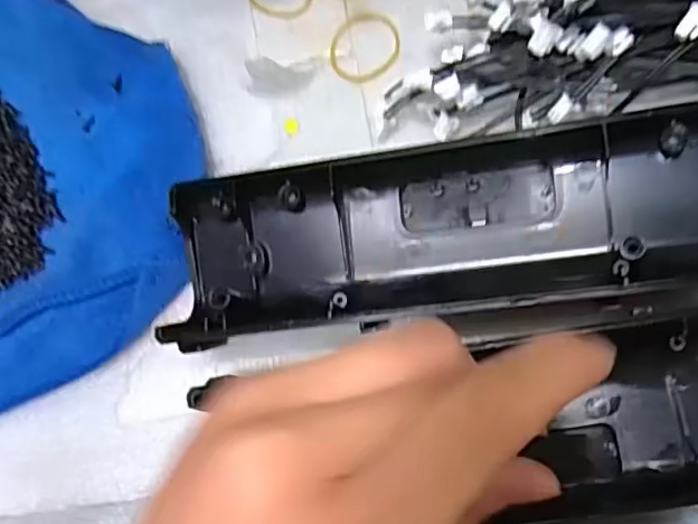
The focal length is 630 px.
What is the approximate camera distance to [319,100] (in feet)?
0.938

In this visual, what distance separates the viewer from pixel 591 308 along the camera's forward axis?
21.6 centimetres

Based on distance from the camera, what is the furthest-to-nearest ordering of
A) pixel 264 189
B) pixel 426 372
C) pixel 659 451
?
pixel 264 189 → pixel 659 451 → pixel 426 372

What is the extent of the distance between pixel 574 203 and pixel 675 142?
41 millimetres

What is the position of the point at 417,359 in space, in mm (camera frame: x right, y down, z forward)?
(16, 23, 140)

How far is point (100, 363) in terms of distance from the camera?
283mm

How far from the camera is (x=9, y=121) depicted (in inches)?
12.26

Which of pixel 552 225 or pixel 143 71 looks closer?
pixel 552 225

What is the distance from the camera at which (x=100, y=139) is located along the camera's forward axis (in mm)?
303

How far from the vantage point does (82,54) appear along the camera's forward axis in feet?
0.978

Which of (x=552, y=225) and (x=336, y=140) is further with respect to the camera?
(x=336, y=140)

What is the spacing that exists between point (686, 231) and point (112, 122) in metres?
0.246

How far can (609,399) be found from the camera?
0.733ft

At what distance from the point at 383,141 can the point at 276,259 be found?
0.067m

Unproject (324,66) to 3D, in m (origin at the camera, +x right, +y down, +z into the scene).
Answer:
(-0.009, -0.082, 0.287)

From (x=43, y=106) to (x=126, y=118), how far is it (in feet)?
0.133

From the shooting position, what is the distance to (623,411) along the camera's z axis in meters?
0.223

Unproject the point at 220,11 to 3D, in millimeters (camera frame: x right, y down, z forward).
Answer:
(-55, -109, 303)

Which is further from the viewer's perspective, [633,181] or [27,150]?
[27,150]

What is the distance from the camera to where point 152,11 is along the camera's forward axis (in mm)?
309

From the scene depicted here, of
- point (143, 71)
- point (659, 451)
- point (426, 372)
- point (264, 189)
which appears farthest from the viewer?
point (143, 71)

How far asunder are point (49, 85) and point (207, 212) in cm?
9.9

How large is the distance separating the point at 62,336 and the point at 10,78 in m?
0.120
